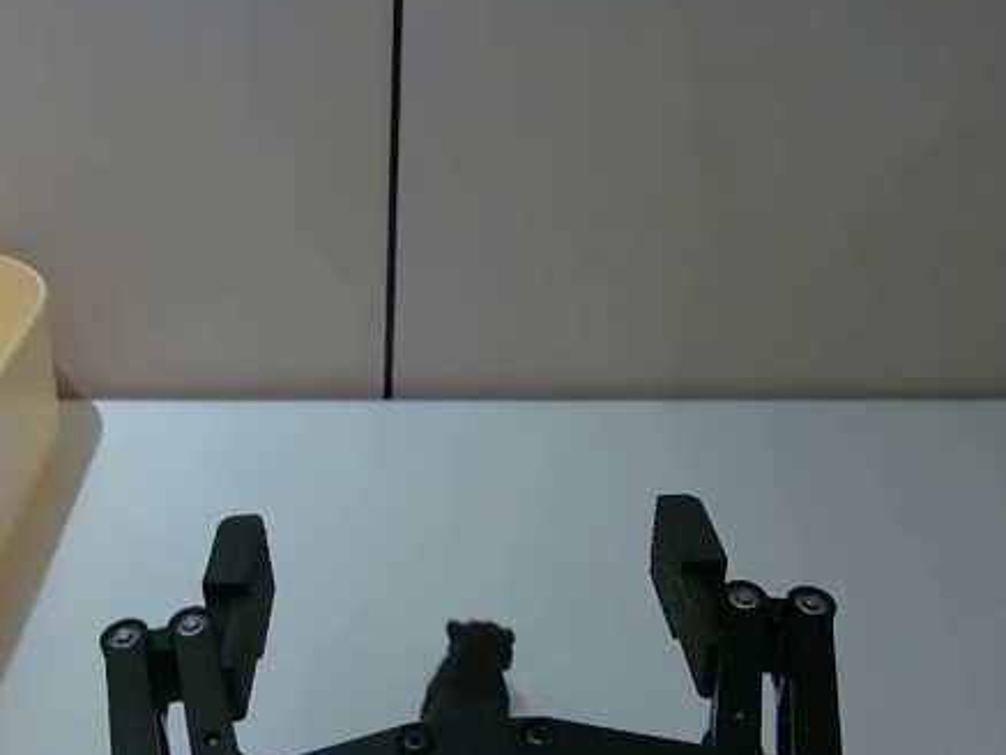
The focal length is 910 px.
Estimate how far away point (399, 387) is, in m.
0.469
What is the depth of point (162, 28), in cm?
36.3
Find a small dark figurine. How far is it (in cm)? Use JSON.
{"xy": [470, 687], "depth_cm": 26.8}
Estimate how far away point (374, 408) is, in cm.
45.6
